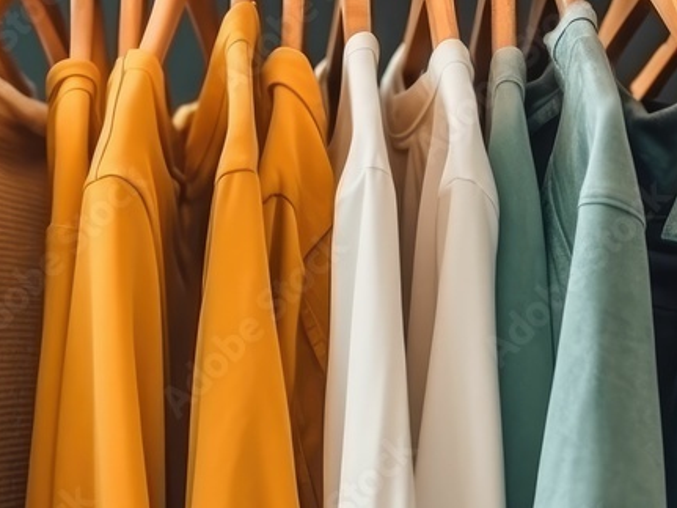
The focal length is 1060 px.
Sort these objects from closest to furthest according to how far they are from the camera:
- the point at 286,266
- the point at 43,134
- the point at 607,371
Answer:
1. the point at 607,371
2. the point at 286,266
3. the point at 43,134

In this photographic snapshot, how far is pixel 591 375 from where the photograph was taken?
0.59 m

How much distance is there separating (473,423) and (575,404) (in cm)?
7

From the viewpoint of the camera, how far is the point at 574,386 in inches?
23.4

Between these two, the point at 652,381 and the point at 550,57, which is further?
the point at 550,57

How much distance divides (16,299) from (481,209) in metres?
0.35

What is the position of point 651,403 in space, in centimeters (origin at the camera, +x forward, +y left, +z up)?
(60, -18, -9)

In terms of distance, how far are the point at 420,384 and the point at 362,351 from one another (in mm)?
86

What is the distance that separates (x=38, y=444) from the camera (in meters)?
0.69

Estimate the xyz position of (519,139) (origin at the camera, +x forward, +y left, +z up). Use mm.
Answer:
(705, -121, 77)

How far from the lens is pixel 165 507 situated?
2.41 ft

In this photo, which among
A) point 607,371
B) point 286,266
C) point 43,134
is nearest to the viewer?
point 607,371

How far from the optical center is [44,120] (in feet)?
2.70

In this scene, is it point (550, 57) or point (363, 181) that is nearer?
point (363, 181)

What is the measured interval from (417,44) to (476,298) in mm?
383

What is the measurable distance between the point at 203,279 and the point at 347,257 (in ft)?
0.42

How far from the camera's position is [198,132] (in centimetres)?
80

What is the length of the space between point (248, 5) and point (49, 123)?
0.17 m

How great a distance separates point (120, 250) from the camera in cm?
65

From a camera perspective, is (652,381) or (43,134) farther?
(43,134)

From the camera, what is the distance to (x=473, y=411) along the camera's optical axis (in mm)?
633

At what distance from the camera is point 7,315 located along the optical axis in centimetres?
77

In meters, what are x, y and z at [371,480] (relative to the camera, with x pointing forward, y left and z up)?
(0.61, -0.02, -0.13)
